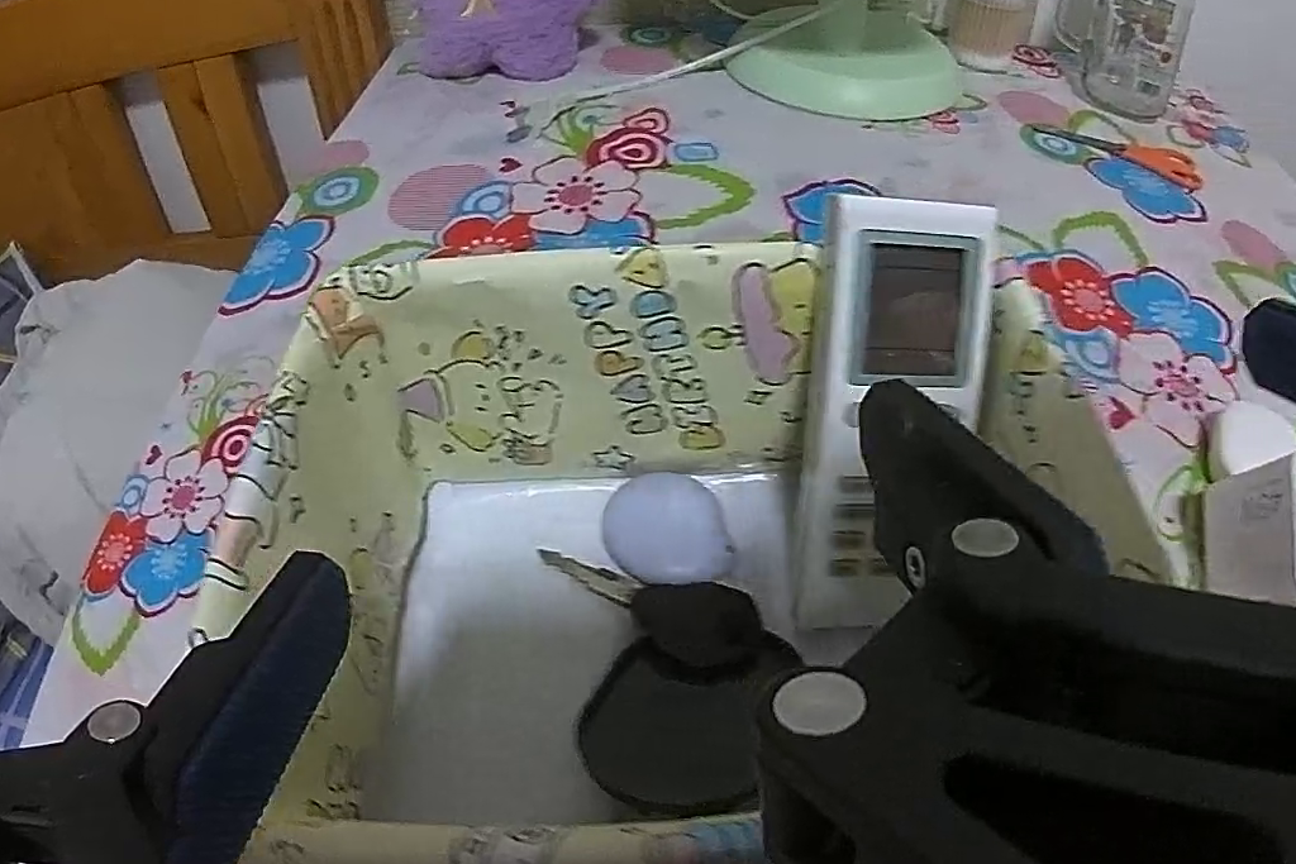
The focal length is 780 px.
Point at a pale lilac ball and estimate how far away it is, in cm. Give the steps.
Pixel: (670, 533)
Edges: (601, 533), (726, 525)
Size in pixels = √((726 − 601)² + (533 − 525)²) = 125 px
Physical size ≈ 3.9 cm
Depth = focal length × physical size ÷ size in pixels = 780 × 3.9 ÷ 125 = 24.3 cm
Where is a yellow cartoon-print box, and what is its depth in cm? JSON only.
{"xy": [505, 375], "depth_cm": 22.6}
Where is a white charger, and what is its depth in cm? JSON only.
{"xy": [1290, 526], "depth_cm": 17.4}
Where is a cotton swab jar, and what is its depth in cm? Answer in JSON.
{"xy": [992, 1], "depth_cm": 50.1}
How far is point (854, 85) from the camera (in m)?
0.465
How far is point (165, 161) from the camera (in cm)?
67.2
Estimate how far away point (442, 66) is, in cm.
52.8
